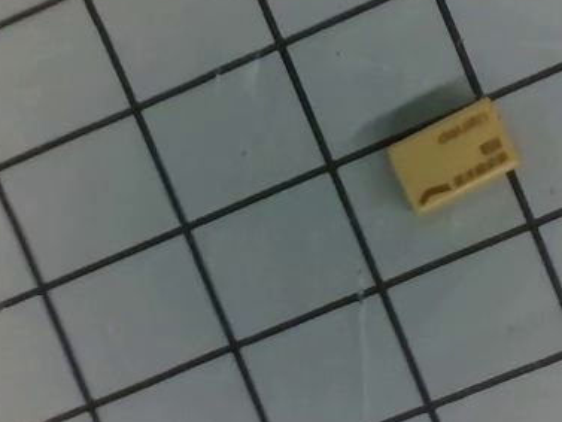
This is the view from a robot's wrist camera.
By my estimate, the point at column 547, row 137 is 27.7 cm from the camera.
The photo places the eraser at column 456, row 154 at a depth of 26.8 cm.
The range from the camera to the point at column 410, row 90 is 28.0 cm.
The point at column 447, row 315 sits 27.9 cm from the camera.
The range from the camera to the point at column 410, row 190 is 27.3 cm.
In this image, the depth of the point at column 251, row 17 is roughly 28.4 cm.
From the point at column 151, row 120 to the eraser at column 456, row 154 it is 9.6 cm.
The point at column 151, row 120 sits 28.7 cm from the camera.
